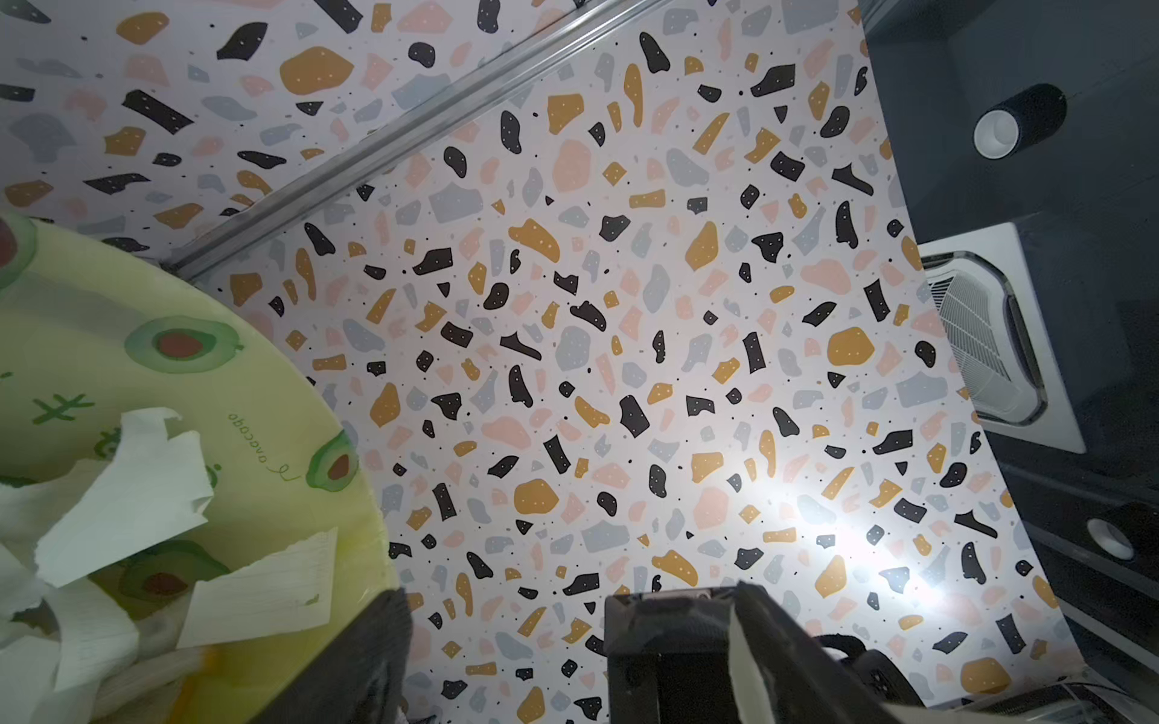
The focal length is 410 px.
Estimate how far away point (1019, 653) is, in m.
0.60
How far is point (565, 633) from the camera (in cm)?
61.3
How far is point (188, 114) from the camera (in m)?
0.38
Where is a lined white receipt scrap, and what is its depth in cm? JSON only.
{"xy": [267, 599], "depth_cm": 22.9}
